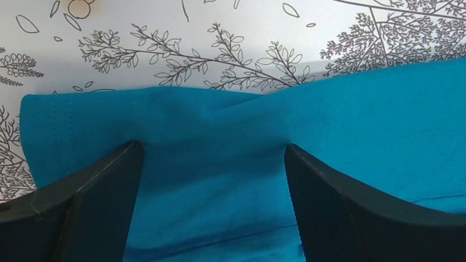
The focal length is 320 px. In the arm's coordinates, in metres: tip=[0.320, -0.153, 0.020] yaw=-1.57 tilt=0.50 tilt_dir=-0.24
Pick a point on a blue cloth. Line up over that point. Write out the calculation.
Blue cloth: at (214, 240)
Where the gripper would land: (210, 147)
Gap right in the image ≈ 0.002 m
Gap up in the image ≈ -0.058 m
Image right, in the arm's axes = (cos(yaw), sin(yaw)) = (cos(-1.57), sin(-1.57)) = (0.001, -1.000)
Image up, in the arm's axes = (-sin(yaw), cos(yaw)) = (1.000, 0.001)
Move = gap right × image right + gap up × image up = 0.002 × (0.001, -1.000) + (-0.058) × (1.000, 0.001) = (-0.058, -0.002) m
Target = tip + move = (0.320, -0.153) + (-0.058, -0.002) = (0.262, -0.155) m
Length of the move = √((-0.058)² + (-0.002)²) = 0.058 m
Lined up to begin with (within 0.02 m)? 0.058 ≥ 0.02, so no
